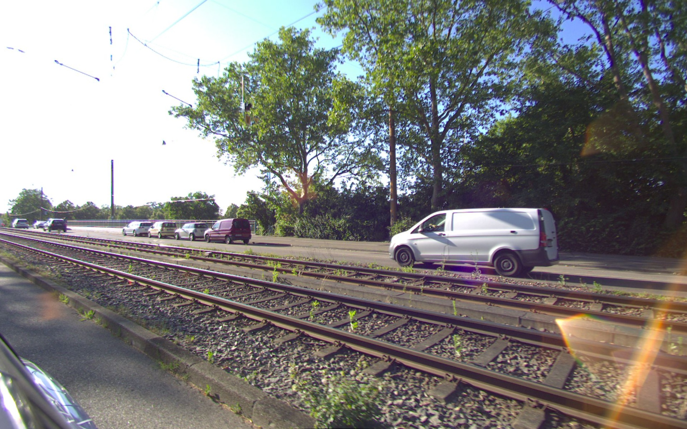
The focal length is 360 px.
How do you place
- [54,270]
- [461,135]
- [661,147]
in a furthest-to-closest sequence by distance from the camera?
[461,135]
[661,147]
[54,270]

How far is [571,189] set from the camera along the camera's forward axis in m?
16.4

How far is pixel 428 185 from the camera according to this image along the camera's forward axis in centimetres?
2365

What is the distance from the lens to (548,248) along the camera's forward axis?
29.8ft

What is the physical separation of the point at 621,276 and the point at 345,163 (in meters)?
27.4

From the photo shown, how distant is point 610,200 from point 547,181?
201 inches

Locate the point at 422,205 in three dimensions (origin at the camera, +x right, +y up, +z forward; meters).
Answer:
(5.80, 0.52, 24.69)

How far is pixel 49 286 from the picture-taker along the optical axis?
7366 millimetres

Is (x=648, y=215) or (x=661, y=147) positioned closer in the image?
(x=661, y=147)

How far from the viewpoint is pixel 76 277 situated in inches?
342

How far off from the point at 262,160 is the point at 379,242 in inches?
418

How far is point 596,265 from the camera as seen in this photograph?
845 cm

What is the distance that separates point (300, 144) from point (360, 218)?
8.44 meters

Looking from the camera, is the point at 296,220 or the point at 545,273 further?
the point at 296,220

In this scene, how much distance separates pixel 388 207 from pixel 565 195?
35.6 feet

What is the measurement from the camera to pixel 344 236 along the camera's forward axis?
2585 centimetres

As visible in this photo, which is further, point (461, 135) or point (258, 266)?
point (461, 135)

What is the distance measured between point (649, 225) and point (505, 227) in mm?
9670

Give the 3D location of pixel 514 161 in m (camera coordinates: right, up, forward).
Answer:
(9.00, 2.56, 18.26)

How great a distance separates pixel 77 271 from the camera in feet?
33.6

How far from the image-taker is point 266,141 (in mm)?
27313

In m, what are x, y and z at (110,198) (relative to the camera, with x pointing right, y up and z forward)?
(-38.81, 2.43, 60.85)

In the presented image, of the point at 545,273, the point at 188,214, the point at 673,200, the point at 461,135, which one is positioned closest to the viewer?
the point at 545,273
